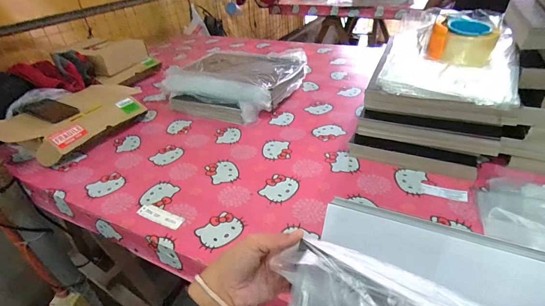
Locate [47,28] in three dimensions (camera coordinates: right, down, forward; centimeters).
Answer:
(-91.3, -50.5, 124.3)

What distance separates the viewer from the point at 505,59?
1.911 ft

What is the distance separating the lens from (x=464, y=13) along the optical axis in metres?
0.642

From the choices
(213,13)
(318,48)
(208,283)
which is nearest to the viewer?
(208,283)

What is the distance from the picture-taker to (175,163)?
29.61 inches

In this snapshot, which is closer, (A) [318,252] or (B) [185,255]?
(A) [318,252]

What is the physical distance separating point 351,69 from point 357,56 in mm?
141

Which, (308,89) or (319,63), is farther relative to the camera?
(319,63)

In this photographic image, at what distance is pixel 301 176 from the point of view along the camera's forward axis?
673mm

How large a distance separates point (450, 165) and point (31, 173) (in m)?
0.964

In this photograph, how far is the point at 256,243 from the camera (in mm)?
321

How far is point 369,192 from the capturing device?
61.9 cm

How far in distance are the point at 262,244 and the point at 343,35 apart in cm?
257.4

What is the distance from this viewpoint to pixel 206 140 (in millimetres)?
826

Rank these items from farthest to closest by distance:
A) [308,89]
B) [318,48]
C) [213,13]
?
[213,13]
[318,48]
[308,89]

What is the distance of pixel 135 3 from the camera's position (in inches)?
61.67

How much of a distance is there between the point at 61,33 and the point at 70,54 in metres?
0.390

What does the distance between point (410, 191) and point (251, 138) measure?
406 mm

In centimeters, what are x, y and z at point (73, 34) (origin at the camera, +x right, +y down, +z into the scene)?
(-88.9, -52.9, 136.6)

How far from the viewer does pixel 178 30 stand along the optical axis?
1754mm

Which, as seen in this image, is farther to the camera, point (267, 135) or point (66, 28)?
point (66, 28)

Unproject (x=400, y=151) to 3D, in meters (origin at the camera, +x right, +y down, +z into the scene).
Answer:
(0.281, -0.004, 0.672)

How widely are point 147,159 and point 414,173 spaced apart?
2.045 feet
